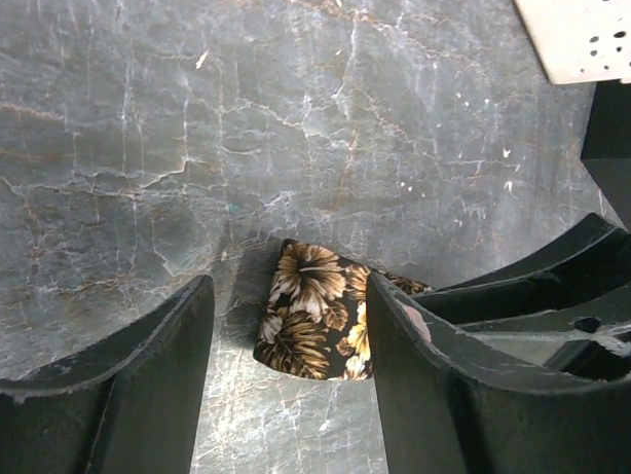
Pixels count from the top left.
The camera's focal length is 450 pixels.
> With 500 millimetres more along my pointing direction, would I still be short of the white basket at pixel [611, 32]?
no
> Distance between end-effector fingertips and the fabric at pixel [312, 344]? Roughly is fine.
27 millimetres
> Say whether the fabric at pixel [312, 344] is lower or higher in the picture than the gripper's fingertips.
lower
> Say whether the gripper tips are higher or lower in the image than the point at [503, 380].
higher
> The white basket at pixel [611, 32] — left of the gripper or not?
no
